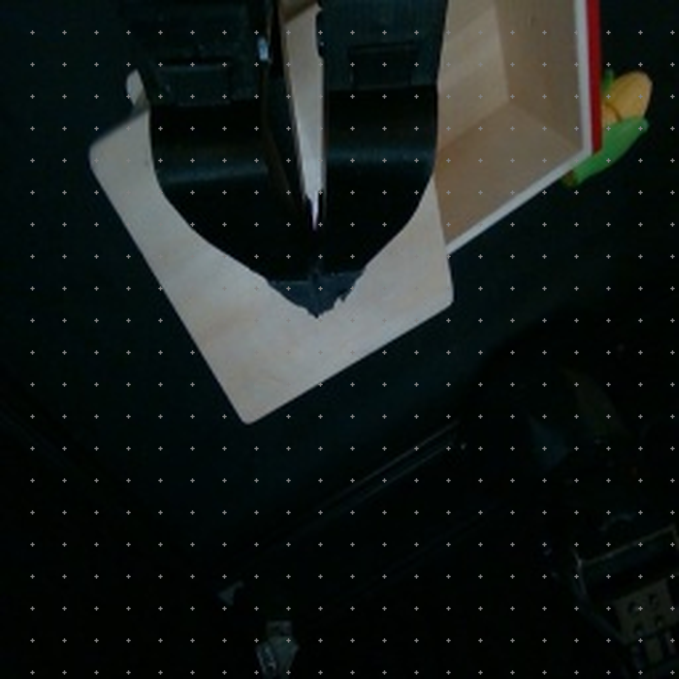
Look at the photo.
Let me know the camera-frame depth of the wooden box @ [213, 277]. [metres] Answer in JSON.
{"value_m": 0.224}
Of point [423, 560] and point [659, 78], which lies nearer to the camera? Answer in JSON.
{"value": "point [659, 78]"}
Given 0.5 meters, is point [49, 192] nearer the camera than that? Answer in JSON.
{"value": true}
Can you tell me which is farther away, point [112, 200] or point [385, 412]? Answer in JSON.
{"value": "point [385, 412]"}
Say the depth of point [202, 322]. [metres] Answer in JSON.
{"value_m": 0.235}
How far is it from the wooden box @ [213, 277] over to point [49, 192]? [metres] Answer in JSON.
{"value_m": 0.154}
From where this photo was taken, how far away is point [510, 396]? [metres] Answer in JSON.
{"value_m": 0.444}
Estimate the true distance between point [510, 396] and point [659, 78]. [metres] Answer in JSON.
{"value_m": 0.249}
